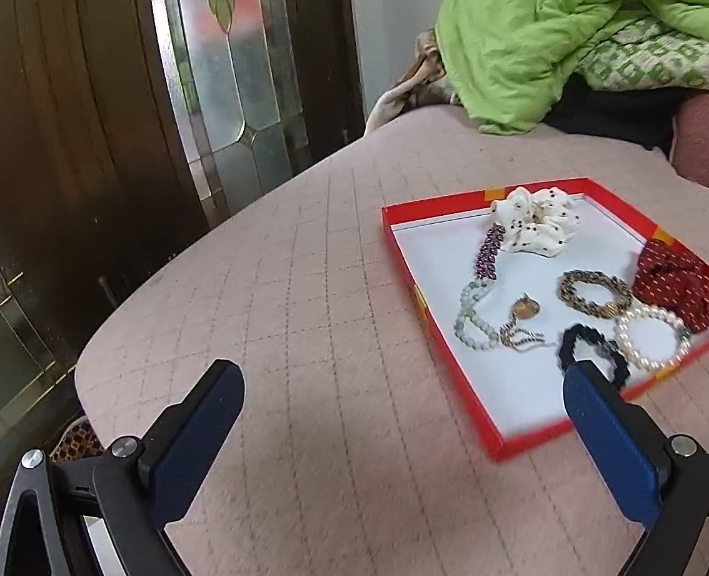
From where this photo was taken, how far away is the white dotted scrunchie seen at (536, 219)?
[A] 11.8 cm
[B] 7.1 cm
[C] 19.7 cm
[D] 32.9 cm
D

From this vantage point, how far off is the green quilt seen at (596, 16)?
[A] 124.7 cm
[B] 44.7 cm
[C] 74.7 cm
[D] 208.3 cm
B

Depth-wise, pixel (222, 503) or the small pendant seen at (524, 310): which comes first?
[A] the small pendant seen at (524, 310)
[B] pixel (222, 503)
B

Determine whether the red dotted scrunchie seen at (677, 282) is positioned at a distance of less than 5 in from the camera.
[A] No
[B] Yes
A

